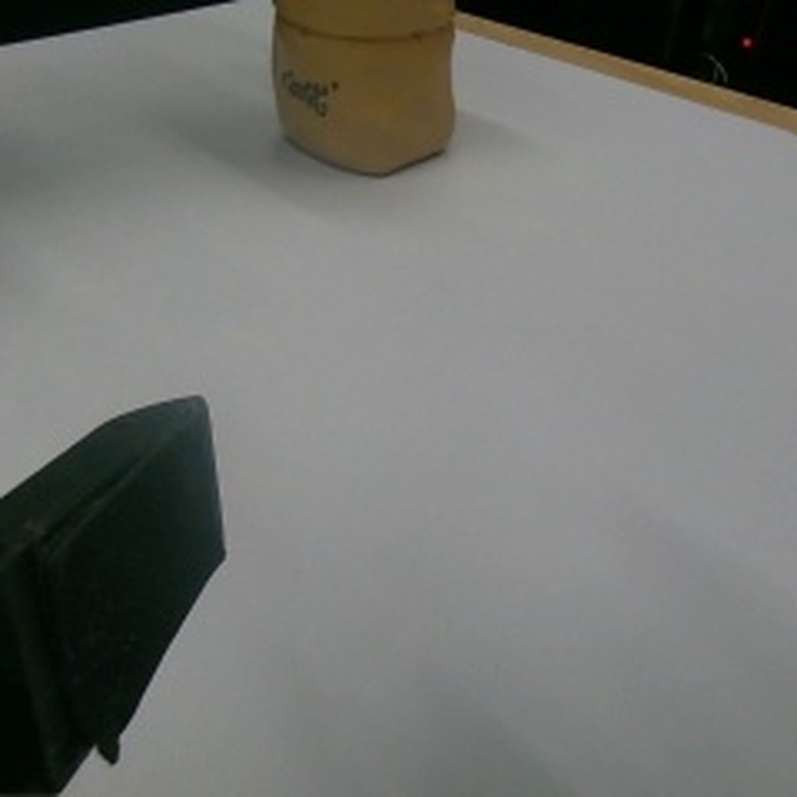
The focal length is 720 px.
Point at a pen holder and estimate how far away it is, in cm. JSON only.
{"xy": [363, 88], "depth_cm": 29.3}
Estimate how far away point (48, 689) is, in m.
0.060
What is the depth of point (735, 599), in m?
0.166
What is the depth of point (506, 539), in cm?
17.6
